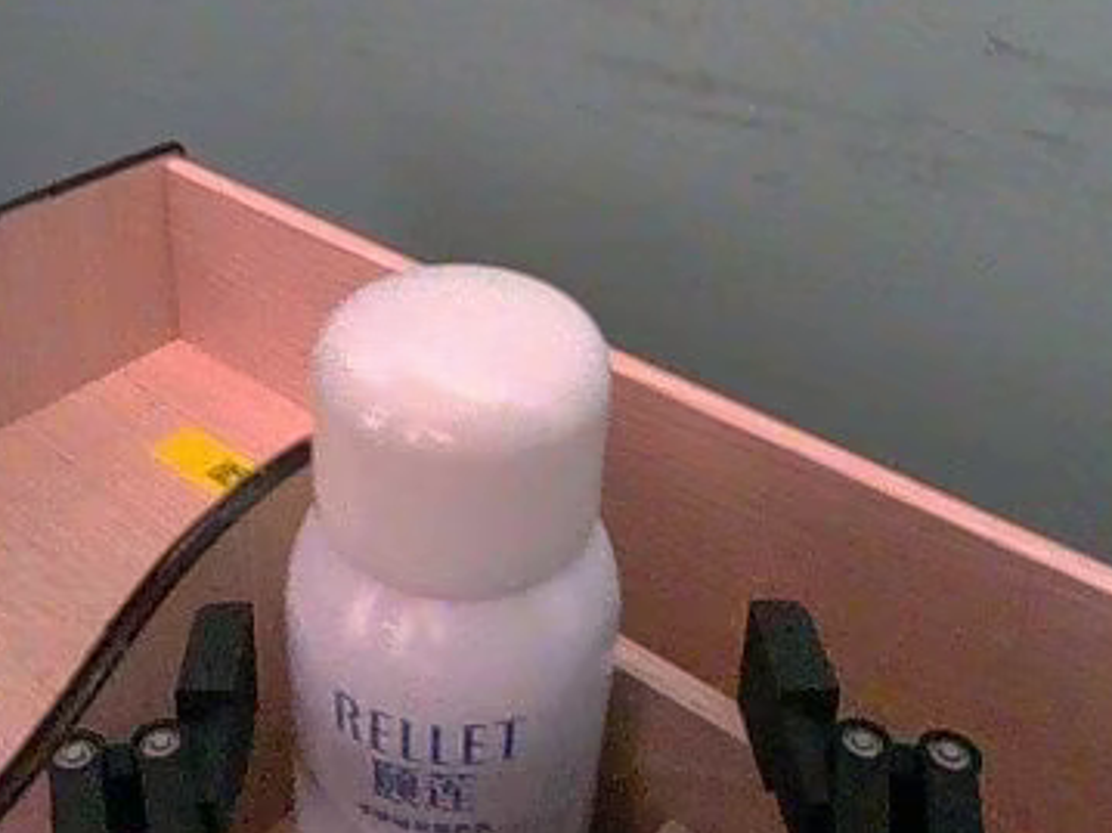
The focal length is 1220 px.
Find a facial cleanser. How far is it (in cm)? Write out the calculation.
Location: (453, 658)
Edge pixels: (287, 592), (618, 575)
Size in the image = sqrt((618 - 287)^2 + (592 - 575)^2) = 331 px
True size: about 4.2 cm
Distance = focal length * true size / size in the image = 1220 * 4.2 / 331 = 15.5 cm
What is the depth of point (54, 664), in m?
0.236
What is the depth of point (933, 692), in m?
0.212
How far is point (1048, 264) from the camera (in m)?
0.262
